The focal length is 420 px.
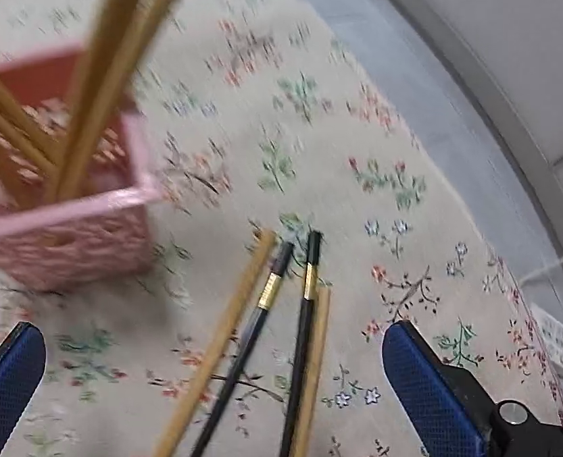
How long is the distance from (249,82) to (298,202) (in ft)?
0.304

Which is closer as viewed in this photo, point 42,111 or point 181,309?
point 42,111

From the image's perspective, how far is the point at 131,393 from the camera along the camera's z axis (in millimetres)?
188

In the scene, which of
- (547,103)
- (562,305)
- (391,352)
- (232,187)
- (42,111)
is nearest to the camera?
(391,352)

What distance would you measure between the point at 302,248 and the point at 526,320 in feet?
0.608

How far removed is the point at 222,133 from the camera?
0.828 feet

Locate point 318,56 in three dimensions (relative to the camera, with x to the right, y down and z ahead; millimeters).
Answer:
(32, -131, 300)

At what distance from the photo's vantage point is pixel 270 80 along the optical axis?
279 millimetres

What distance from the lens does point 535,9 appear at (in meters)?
0.503

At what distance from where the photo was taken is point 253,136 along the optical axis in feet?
0.847

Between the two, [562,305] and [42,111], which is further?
[562,305]

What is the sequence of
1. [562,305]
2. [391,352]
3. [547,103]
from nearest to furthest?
[391,352]
[547,103]
[562,305]

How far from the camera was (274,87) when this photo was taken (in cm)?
27.6

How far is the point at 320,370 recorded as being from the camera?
217 mm

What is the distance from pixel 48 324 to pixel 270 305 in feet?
0.392

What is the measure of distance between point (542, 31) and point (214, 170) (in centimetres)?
60.5

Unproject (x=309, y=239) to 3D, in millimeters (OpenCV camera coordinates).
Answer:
(16, 6, 242)

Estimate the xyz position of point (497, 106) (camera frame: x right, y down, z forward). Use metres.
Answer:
(0.409, -0.216, 0.675)

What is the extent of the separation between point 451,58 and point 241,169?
2.218 ft

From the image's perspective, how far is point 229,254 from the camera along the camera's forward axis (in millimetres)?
227

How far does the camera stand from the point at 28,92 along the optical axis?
5.58 inches

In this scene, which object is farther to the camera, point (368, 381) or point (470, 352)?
point (470, 352)

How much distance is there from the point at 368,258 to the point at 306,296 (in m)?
0.048
